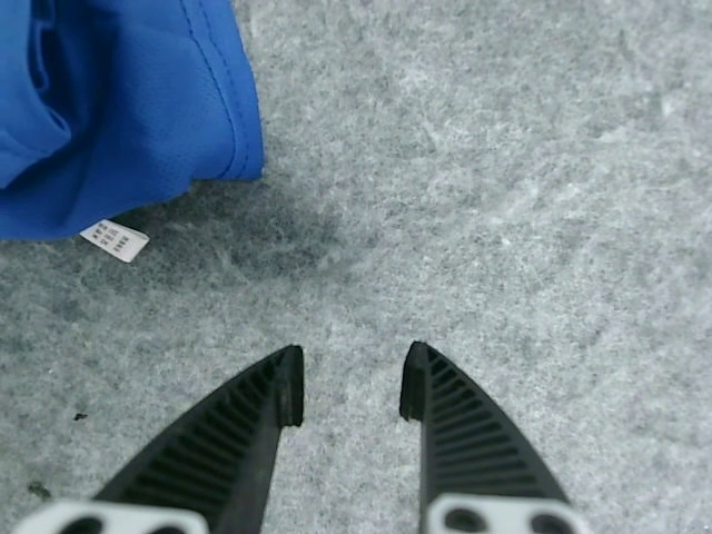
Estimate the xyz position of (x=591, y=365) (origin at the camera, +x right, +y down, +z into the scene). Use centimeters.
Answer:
(7.0, 3.0, 15.6)

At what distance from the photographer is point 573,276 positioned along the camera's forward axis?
154 mm

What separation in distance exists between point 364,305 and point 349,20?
0.283 feet

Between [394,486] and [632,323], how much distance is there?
0.090 metres

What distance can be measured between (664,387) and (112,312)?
0.572 ft

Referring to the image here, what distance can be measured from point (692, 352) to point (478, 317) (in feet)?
0.215

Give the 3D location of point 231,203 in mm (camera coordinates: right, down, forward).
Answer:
(-41, -20, 156)

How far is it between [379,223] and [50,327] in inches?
4.37

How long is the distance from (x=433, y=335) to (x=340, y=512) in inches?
2.56

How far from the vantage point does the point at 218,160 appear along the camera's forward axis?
13.2cm

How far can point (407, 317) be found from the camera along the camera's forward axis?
15.7 cm

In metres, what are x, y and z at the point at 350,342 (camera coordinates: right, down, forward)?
(-0.004, 0.024, 0.158)

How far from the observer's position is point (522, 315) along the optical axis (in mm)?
156

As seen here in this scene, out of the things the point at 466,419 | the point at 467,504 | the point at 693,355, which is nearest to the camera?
the point at 467,504

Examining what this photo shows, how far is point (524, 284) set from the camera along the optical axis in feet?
0.508

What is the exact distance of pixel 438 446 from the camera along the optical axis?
0.091 meters

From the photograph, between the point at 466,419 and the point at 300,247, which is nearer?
the point at 466,419

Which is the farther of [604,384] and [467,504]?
[604,384]

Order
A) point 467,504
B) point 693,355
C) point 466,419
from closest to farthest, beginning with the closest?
point 467,504, point 466,419, point 693,355

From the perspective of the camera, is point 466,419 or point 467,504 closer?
point 467,504

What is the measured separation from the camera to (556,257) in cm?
15.4

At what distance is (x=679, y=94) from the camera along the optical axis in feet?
0.488

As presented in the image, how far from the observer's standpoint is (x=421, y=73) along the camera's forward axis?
0.496 feet
